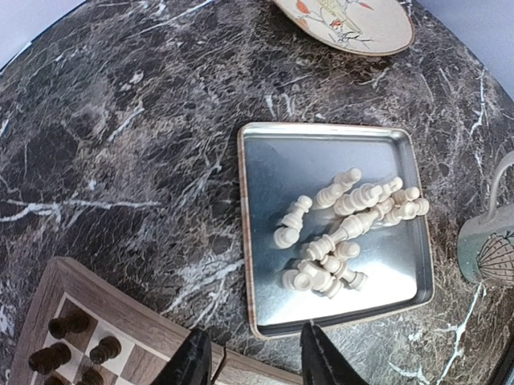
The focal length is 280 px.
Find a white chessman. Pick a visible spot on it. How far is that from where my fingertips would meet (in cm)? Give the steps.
Where the fingertips would meet: at (256, 339), depth ≈ 9.2 cm
White chessman: at (293, 220), depth ≈ 19.9 cm
Ahead = object depth − fingertip depth = 19.9 − 9.2 = 10.7 cm
Right of the fingertips ≈ 2.9 cm
Down from the fingertips ≈ -3.4 cm
Total distance = √(ahead² + right² + down²) = √(10.7² + 2.9² + (-3.4)²) = 11.6 cm
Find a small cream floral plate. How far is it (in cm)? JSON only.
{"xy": [366, 27], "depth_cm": 27.5}
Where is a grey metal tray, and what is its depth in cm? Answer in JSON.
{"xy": [290, 160], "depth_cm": 22.7}
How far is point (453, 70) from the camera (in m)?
0.299
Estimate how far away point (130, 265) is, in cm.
19.3
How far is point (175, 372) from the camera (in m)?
0.063
